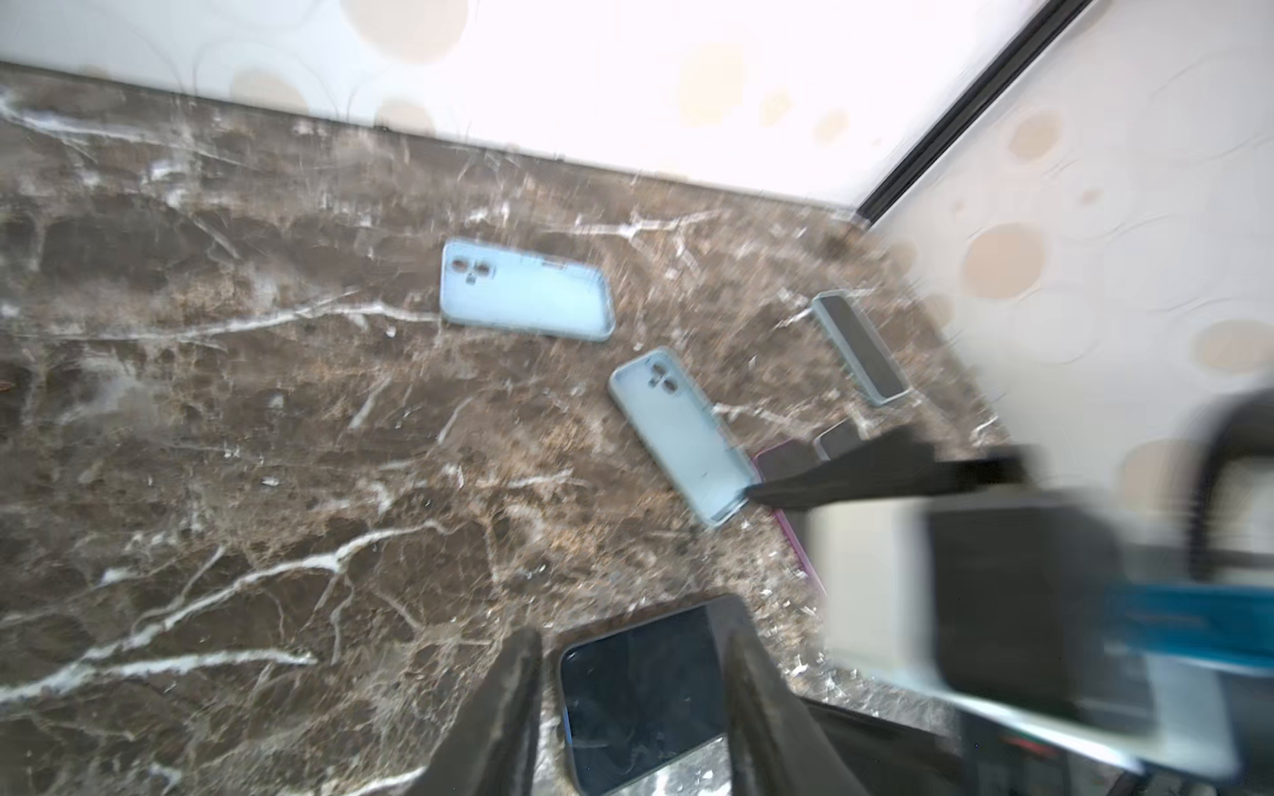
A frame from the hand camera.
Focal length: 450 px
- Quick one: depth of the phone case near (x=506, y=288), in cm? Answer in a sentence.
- The phone case near (x=506, y=288) appears at a camera distance of 39.1 cm.
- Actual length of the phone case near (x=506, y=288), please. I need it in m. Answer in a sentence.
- The physical length of the phone case near (x=506, y=288) comes to roughly 0.151 m.
